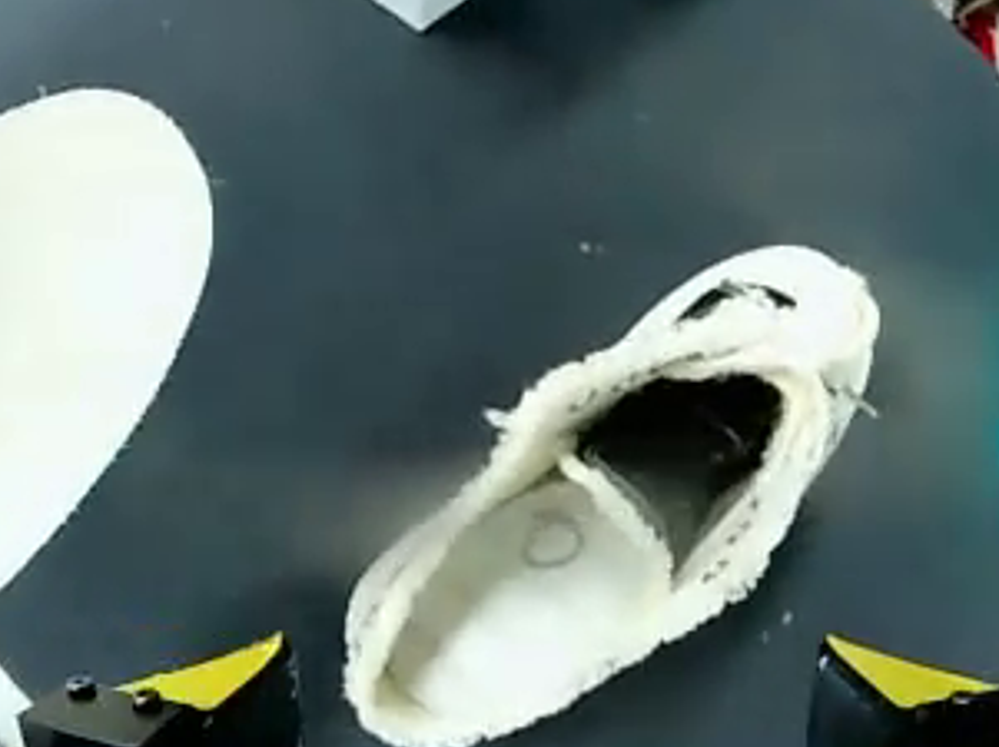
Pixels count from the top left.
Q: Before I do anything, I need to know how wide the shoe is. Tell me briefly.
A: Probably around 8.5 centimeters.
